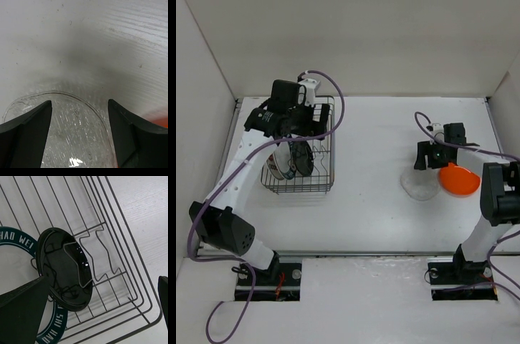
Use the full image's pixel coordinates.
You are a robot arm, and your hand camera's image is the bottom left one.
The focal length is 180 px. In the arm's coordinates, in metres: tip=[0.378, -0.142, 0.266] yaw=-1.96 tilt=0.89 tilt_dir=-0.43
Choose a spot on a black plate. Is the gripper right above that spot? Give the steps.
Black plate: pixel (65, 269)
Spot straight below the gripper: (101, 267)
Gap right in the picture ~ -0.061 m
Gap up in the picture ~ 0.002 m
Picture right, in the arm's axes = (cos(yaw), sin(yaw)) = (cos(-1.96), sin(-1.96)) = (-0.379, -0.925)
Picture up, in the arm's axes = (-sin(yaw), cos(yaw)) = (0.925, -0.379)
Move = gap right * picture right + gap up * picture up = -0.061 * (-0.379, -0.925) + 0.002 * (0.925, -0.379) = (0.025, 0.056) m
Target = tip + move = (0.378, -0.142) + (0.025, 0.056) = (0.403, -0.086) m
Distance to move = sqrt(0.025**2 + 0.056**2) = 0.061 m
Lined up (within 0.02 m)? 0.061 >= 0.02, so no
